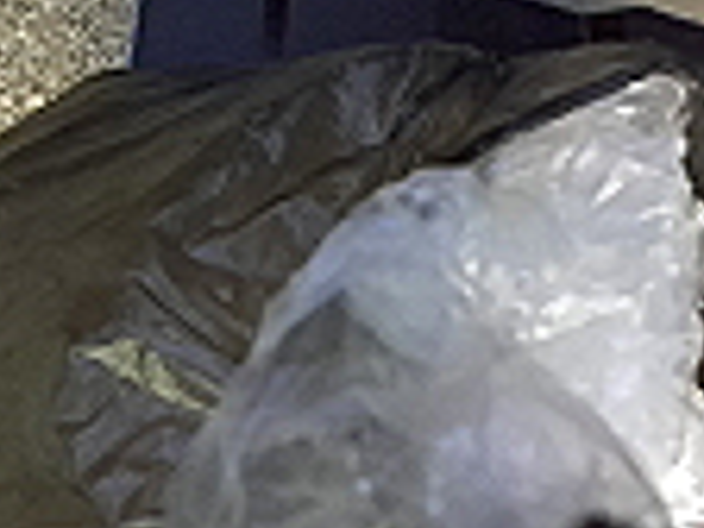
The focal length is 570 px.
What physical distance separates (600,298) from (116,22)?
2.435ft

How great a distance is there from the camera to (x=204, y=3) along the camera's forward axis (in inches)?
18.27

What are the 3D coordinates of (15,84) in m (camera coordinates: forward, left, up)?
(0.683, 0.376, 0.202)

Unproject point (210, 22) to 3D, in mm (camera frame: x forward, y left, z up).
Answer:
(464, 111, 192)

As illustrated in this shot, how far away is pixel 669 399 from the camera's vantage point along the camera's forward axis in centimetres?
12.7

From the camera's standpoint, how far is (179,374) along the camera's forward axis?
14.1cm

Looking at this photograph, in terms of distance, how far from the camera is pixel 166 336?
0.142m

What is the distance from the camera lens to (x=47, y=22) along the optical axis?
0.697 metres

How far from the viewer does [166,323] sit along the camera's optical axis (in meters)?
0.143

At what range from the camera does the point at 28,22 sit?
0.693 meters

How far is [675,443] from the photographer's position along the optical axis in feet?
0.417

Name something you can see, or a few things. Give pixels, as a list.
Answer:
- trash bag (198, 235)
